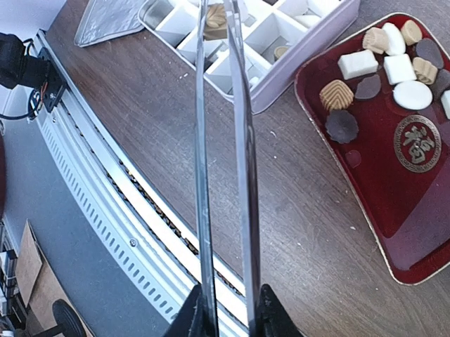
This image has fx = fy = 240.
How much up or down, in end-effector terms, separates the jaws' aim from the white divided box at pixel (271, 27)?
Up by 5.1 inches.

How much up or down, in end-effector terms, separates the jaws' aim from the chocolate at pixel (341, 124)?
Up by 1.8 inches.

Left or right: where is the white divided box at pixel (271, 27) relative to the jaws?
Right.

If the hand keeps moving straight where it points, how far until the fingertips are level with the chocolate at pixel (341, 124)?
Around 4.9 inches.

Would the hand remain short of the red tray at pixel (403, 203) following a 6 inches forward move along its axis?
No.

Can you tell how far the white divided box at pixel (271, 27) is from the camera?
Around 7.7 inches.

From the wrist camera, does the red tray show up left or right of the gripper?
Right.

